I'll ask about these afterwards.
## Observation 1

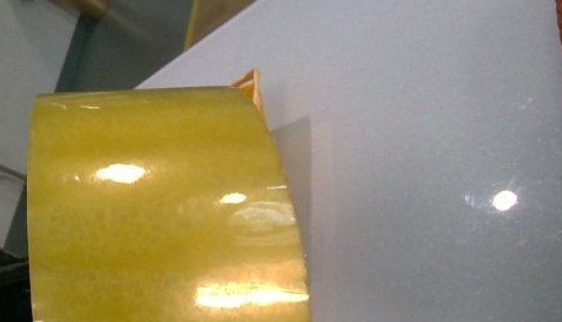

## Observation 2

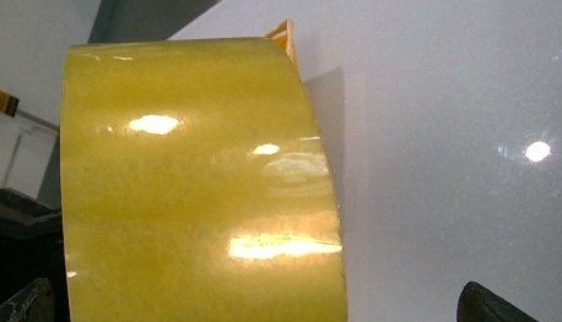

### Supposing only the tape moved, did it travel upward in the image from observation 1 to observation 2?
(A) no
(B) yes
B

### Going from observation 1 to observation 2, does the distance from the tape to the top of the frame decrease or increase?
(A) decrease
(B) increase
A

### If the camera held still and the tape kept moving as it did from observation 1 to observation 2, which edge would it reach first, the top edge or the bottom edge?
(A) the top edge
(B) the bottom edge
A

